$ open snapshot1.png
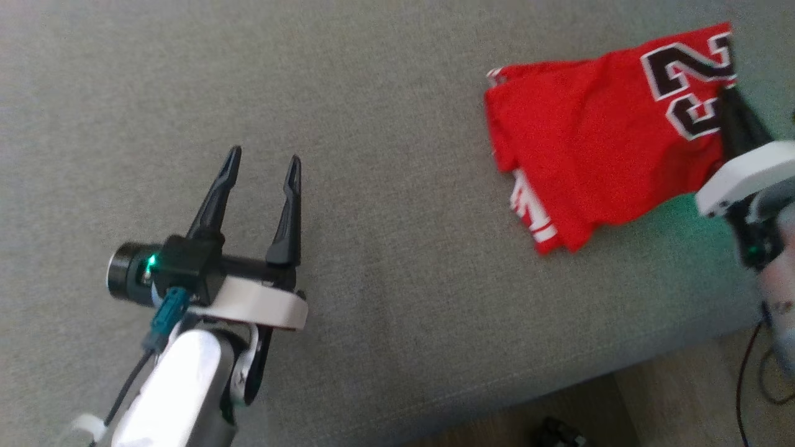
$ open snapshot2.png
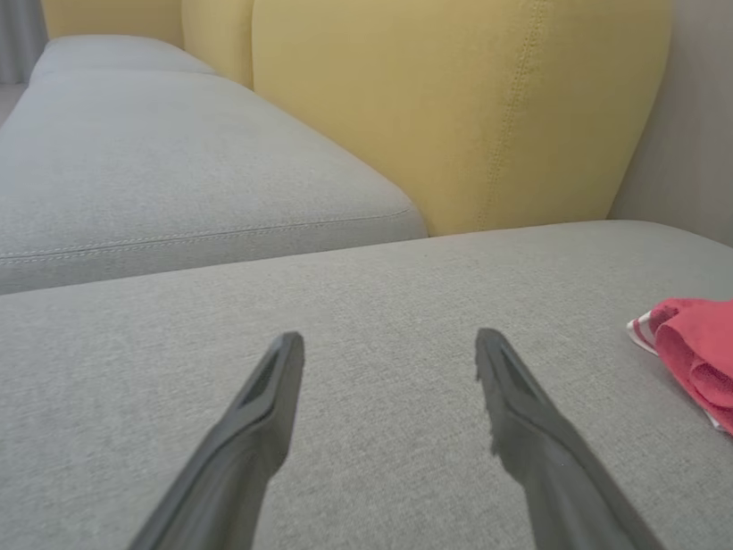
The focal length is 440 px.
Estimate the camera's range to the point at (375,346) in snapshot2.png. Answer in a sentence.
It's roughly 10 inches from the lens.
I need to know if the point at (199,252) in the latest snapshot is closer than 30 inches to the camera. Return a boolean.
true
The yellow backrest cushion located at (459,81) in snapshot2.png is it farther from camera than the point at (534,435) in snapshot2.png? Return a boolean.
true
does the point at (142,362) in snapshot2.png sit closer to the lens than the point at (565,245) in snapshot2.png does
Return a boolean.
true
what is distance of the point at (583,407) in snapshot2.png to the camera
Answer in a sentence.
The depth is 9 inches.
